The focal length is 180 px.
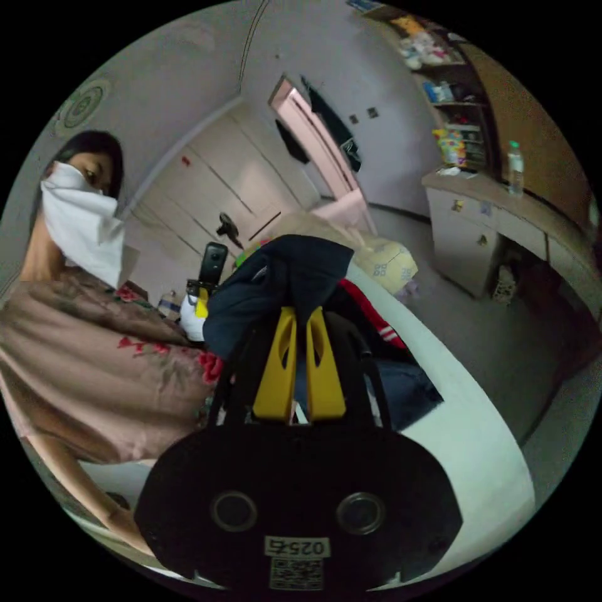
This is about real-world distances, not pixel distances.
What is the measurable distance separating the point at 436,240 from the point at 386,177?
923 mm

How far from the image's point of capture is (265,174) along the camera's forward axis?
2.26 m

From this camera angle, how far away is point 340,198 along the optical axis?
2.30 m

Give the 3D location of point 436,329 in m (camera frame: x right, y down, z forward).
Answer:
(0.814, 0.131, 0.911)

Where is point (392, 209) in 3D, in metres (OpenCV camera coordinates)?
(0.962, -1.065, 1.609)

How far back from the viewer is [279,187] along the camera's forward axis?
244.7 cm

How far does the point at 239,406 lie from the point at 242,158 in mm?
3148

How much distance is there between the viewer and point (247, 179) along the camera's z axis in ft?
7.36

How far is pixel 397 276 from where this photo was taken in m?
0.81

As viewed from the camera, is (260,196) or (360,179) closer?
(360,179)

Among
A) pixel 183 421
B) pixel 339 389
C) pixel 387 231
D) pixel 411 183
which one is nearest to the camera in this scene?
pixel 339 389

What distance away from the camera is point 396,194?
4.425 ft

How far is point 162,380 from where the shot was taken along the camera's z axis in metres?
0.29

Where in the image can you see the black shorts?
(282,282)

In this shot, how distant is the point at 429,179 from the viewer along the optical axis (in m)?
0.60

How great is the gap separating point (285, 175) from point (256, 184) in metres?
0.48

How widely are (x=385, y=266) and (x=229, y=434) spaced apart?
0.93 m

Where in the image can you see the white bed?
(476, 439)

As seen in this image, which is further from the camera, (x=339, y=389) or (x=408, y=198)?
(x=408, y=198)
